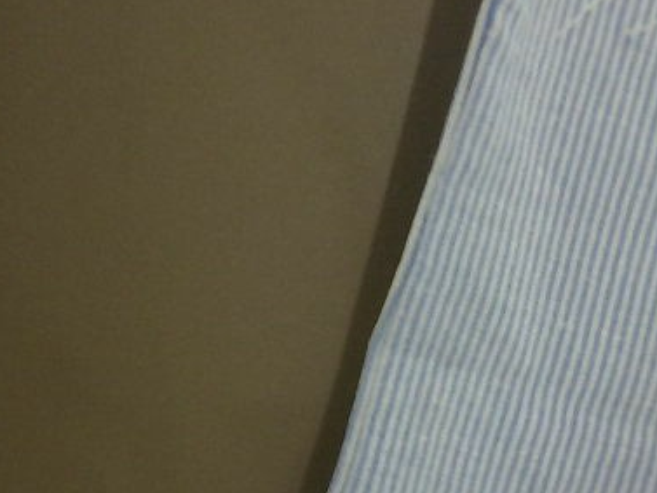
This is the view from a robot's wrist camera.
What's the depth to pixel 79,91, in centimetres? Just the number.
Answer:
15.0
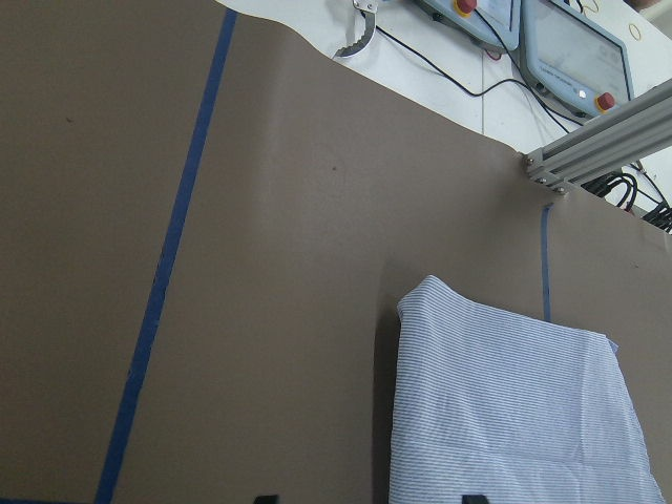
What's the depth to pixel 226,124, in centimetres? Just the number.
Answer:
39.5
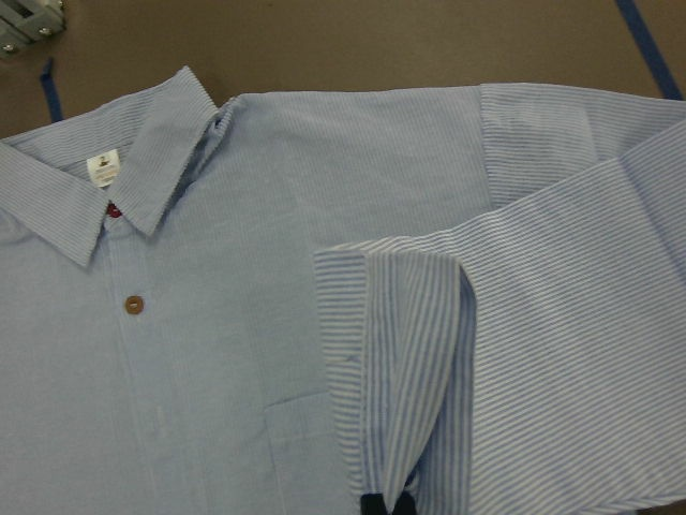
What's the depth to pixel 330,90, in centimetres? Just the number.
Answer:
33.9
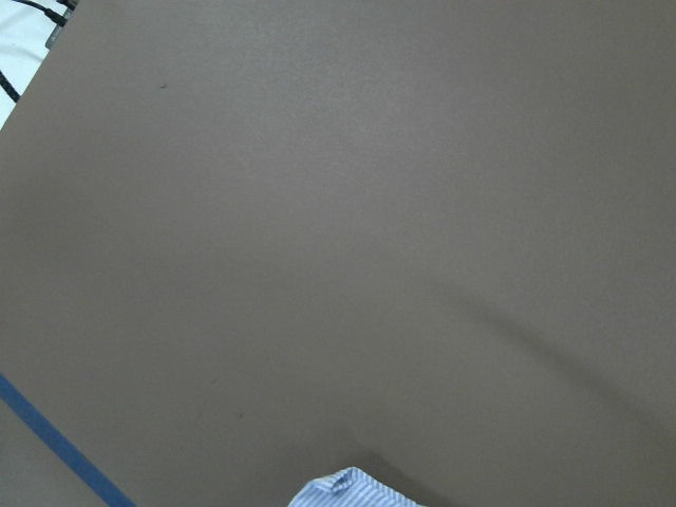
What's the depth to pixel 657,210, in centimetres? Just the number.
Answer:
19.9
